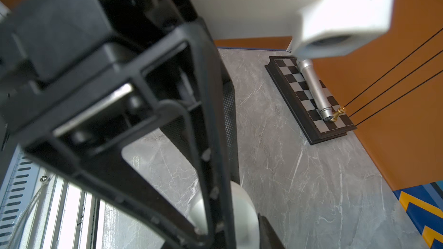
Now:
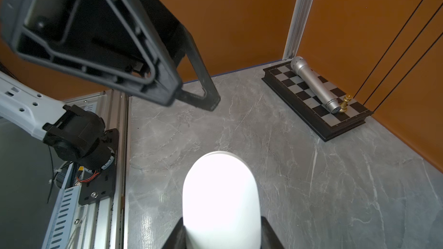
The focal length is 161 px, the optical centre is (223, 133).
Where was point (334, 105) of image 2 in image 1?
[328, 114]
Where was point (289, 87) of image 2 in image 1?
[291, 84]
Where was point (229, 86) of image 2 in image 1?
[231, 65]
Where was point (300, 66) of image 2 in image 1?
[305, 65]
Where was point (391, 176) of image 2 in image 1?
[356, 187]
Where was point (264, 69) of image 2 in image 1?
[270, 57]
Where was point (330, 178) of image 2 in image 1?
[309, 179]
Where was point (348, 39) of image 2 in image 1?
[354, 51]
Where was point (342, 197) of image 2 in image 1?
[315, 197]
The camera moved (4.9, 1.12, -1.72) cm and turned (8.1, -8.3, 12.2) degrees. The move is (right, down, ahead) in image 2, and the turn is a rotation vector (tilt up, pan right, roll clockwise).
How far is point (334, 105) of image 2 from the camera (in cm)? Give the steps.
In image 1: (328, 114)
Lens distortion: small
Without the rotation = (328, 114) rotated by (-8.1, 8.3, -12.2) degrees = (358, 109)
Disparity in x = 358 - 334 = 24 px
Pixels from centre = 358 - 223 = 135 px
Depth = (focal length * move right - pixels from centre * move ahead) / disparity = (161 * 4.9 - 135 * (-1.72)) / 24 = (788.9 - (-232.2)) / 24 = 1021.1 / 24 = 42.5 cm
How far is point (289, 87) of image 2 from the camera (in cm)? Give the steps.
In image 1: (291, 84)
Lens distortion: small
Without the rotation = (291, 84) rotated by (-8.1, 8.3, -12.2) degrees = (307, 89)
Disparity in x = 307 - 289 = 18 px
Pixels from centre = 307 - 223 = 84 px
Depth = (focal length * move right - pixels from centre * move ahead) / disparity = (161 * 4.9 - 84 * (-1.72)) / 18 = (788.9 - (-144.48)) / 18 = 933.38 / 18 = 51.9 cm
